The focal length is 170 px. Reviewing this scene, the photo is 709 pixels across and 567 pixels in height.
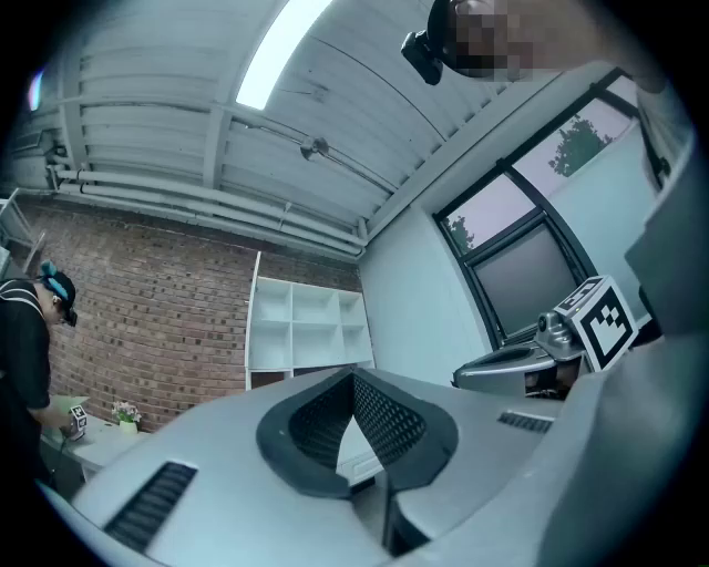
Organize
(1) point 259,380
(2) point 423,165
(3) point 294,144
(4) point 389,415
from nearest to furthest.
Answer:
(4) point 389,415, (1) point 259,380, (3) point 294,144, (2) point 423,165

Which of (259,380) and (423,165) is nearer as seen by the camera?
(259,380)

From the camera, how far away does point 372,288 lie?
2056 mm

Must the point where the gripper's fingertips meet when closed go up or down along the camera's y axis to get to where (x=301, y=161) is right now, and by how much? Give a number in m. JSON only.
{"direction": "up", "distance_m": 1.218}

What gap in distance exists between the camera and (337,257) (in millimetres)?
2188

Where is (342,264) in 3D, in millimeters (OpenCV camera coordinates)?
(-168, -246, 2233)

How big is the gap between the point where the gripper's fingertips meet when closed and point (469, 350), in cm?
134.4

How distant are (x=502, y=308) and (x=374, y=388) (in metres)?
1.67

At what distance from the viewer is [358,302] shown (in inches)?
66.24

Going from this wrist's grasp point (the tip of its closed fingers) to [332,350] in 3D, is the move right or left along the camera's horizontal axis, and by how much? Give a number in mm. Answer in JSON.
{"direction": "left", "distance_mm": 204}

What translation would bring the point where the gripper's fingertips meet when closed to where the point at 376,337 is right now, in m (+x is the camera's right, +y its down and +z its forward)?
(0.230, 0.579, 1.748)

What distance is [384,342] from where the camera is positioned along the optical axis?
1.74 meters

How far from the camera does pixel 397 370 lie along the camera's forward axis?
60.78 inches

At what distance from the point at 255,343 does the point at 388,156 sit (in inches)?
81.29

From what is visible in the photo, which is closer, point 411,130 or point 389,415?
point 389,415

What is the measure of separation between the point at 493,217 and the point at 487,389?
1.85 meters

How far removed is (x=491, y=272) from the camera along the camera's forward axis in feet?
4.19

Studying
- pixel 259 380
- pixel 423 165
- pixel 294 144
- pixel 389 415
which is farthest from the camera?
pixel 423 165

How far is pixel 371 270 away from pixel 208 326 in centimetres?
179.8

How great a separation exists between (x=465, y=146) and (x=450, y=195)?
0.53m

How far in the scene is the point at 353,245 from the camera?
2027 millimetres

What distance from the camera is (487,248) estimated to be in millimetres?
1269

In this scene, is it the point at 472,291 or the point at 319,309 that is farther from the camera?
the point at 319,309

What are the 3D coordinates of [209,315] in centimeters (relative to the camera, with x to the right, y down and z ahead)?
(-115.3, 26.1, 106.9)

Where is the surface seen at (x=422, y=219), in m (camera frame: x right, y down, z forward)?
(0.686, -0.640, 1.582)

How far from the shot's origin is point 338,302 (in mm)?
1489

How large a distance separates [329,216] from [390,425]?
2.17 metres
